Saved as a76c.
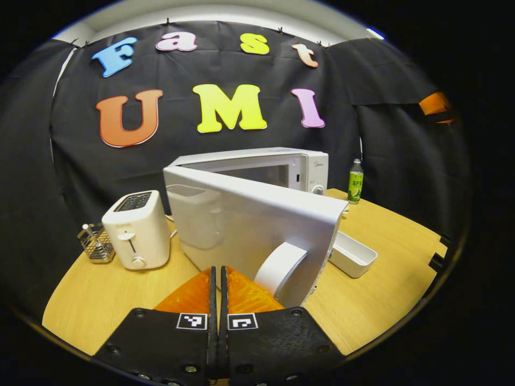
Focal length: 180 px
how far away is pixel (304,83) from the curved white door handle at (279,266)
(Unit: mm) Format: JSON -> {"answer_mm": 1091}
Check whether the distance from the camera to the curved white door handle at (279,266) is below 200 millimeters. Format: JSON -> {"answer": true}
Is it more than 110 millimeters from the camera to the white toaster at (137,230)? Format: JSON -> {"answer": true}
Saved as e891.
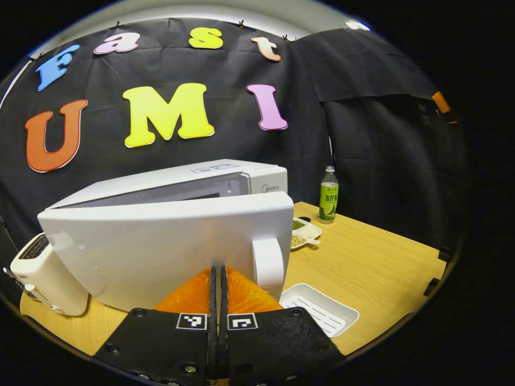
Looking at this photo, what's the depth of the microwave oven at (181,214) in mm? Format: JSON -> {"answer_mm": 114}
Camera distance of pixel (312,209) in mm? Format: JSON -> {"answer_mm": 664}
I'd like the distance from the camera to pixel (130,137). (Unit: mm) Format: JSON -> {"answer_mm": 439}
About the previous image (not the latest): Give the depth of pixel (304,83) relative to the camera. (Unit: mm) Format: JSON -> {"answer_mm": 801}
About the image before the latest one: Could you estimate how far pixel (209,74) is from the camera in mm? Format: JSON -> {"answer_mm": 613}
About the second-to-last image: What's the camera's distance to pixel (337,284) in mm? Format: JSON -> {"answer_mm": 267}
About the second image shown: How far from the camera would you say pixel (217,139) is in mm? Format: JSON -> {"answer_mm": 640}
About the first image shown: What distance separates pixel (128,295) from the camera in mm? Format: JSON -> {"answer_mm": 199}
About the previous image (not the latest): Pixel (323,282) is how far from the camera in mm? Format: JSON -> {"answer_mm": 278}
